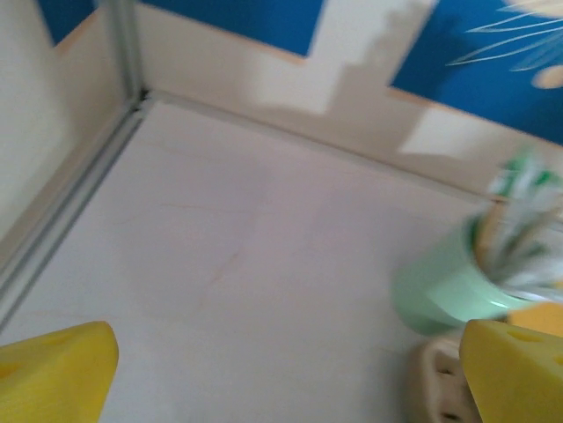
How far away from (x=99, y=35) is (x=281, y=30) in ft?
0.832

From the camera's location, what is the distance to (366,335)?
43.6cm

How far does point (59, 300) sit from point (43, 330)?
34 mm

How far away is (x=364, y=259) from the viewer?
49.4cm

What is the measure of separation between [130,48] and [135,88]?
70 millimetres

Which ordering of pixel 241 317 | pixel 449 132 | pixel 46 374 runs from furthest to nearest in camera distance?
pixel 449 132
pixel 241 317
pixel 46 374

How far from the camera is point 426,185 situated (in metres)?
0.603

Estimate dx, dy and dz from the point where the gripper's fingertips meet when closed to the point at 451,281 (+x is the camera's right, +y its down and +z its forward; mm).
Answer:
(177, 39, 269)

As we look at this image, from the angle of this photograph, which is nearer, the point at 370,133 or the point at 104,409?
the point at 104,409

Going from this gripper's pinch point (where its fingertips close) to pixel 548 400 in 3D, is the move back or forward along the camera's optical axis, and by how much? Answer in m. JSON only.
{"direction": "back", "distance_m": 0.029}

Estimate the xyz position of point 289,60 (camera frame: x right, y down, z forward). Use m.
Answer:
(0.012, -0.222, 0.509)

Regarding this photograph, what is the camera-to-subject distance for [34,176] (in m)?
0.436

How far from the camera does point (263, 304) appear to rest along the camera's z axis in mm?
428

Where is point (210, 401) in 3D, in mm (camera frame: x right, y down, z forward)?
(-75, 200, 362)

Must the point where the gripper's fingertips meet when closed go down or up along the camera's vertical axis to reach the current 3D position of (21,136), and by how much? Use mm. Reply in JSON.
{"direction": "up", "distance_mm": 121}

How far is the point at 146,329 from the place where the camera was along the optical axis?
385 millimetres

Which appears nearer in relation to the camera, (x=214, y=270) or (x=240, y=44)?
(x=214, y=270)

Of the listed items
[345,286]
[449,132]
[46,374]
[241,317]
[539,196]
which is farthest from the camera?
[449,132]

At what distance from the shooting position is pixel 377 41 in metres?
0.459

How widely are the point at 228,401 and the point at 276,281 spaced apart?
0.147 meters

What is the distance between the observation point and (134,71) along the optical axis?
0.558 meters

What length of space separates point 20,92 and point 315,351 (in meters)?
0.441

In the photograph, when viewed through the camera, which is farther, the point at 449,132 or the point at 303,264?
the point at 449,132

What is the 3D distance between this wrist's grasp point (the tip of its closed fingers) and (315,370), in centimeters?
34.4

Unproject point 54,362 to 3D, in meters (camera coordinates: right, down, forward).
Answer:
(-0.047, 0.032, 0.072)

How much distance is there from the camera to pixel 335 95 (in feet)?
1.774

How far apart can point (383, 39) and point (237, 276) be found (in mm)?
364
